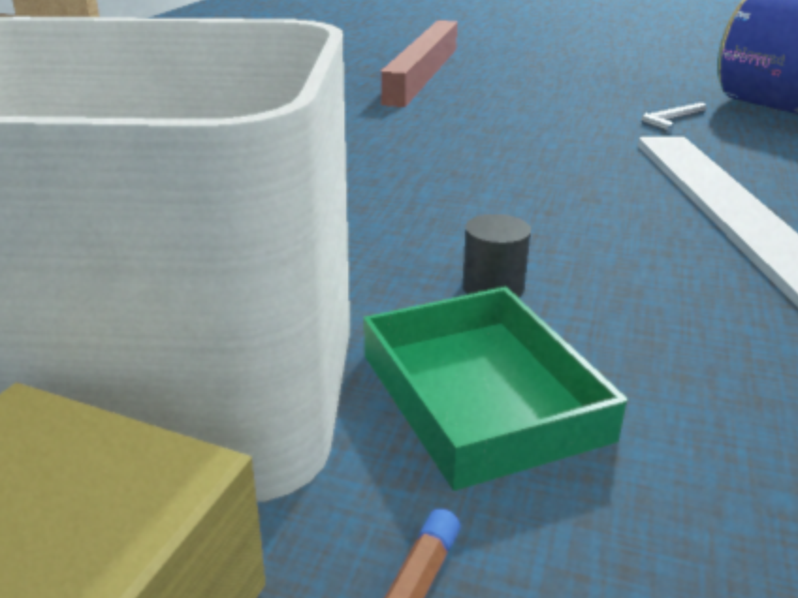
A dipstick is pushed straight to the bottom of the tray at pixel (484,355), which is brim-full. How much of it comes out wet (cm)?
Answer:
1.4
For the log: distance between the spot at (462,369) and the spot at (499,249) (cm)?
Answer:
5.3
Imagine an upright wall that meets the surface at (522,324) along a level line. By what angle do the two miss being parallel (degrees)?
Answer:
1
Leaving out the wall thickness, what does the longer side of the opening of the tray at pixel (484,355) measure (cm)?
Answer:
6.6
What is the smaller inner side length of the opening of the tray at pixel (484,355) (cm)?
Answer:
5.1
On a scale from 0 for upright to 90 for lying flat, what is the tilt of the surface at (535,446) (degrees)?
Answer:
0
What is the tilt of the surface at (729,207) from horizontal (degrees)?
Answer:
1
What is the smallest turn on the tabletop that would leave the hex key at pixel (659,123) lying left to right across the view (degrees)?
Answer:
31
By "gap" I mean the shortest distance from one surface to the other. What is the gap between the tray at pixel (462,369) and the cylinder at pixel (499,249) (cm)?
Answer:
1.5
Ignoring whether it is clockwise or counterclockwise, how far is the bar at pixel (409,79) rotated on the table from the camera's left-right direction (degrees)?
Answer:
75
